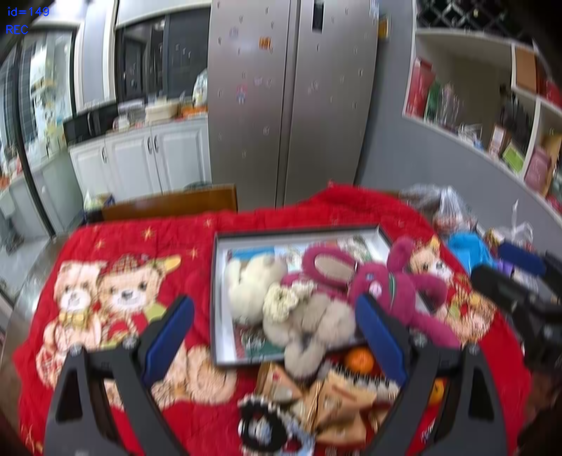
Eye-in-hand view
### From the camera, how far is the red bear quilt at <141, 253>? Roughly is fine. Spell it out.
thirty-five centimetres

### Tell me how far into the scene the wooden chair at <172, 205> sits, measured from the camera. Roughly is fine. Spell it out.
fifty-three centimetres

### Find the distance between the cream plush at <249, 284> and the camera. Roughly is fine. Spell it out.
twenty-five centimetres

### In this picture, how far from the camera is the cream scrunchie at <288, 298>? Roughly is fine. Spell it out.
twenty-one centimetres

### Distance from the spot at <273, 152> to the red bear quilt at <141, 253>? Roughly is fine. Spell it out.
ninety-eight centimetres

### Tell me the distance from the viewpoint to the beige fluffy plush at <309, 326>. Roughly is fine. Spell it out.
twenty centimetres

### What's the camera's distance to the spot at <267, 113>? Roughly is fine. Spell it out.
one hundred centimetres

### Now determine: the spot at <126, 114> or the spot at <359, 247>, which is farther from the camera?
the spot at <126, 114>

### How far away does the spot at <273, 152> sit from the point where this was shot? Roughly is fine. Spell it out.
one hundred fifteen centimetres

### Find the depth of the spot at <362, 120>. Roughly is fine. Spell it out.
one hundred seven centimetres

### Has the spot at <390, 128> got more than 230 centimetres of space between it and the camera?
no

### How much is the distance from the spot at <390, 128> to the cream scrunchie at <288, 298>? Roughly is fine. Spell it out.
one hundred seventeen centimetres

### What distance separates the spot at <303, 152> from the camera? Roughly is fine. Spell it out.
one hundred sixteen centimetres

